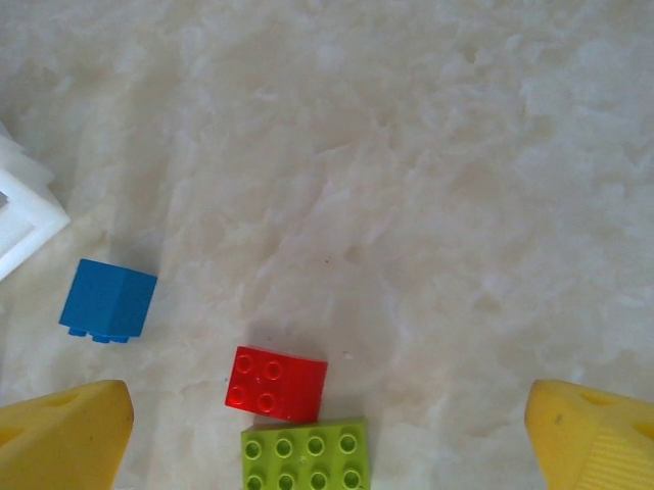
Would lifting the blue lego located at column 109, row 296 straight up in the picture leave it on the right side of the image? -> no
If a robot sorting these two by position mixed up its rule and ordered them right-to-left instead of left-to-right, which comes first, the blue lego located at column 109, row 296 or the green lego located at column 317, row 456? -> the green lego
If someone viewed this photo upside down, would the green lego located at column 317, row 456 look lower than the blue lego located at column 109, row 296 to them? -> no
